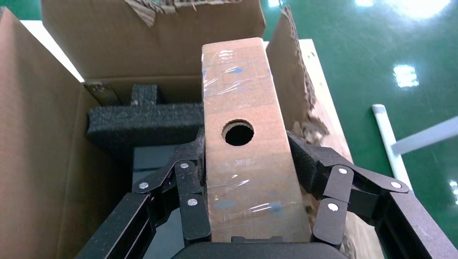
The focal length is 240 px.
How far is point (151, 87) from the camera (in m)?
0.40
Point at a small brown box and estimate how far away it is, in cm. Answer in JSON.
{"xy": [246, 162], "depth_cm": 13.6}
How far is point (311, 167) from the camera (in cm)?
12.3
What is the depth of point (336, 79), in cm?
134.2
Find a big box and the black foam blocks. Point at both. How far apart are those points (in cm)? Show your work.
Big box: pixel (33, 135), depth ~ 25.8 cm
Black foam blocks: pixel (140, 122), depth ~ 36.7 cm
Gap in the image plane ~ 8.0 cm
Depth gap = 36.7 - 25.8 = 10.9 cm
Straight-line distance = sqrt(gap in the image plane**2 + depth gap**2) = sqrt(8.0**2 + 10.9**2) = 13.5 cm
